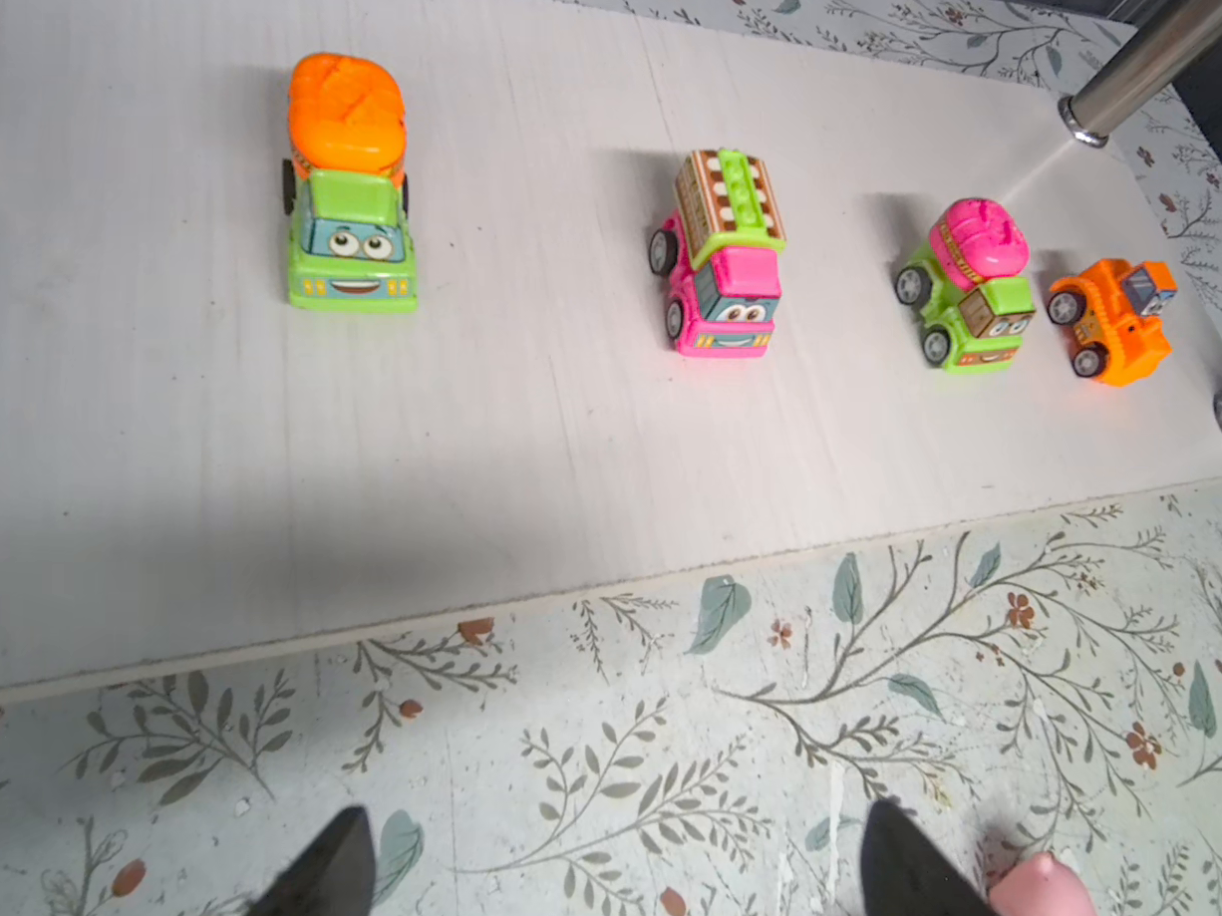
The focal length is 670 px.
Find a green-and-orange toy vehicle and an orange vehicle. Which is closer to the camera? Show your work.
Green-and-orange toy vehicle: pixel (347, 190), depth ~ 15.1 cm
Orange vehicle: pixel (1110, 302), depth ~ 25.6 cm
Compare the depths: 15.1 < 25.6
Closer to the camera: green-and-orange toy vehicle
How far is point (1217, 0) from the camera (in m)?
0.283
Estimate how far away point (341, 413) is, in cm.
16.3
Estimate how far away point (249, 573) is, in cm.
14.5
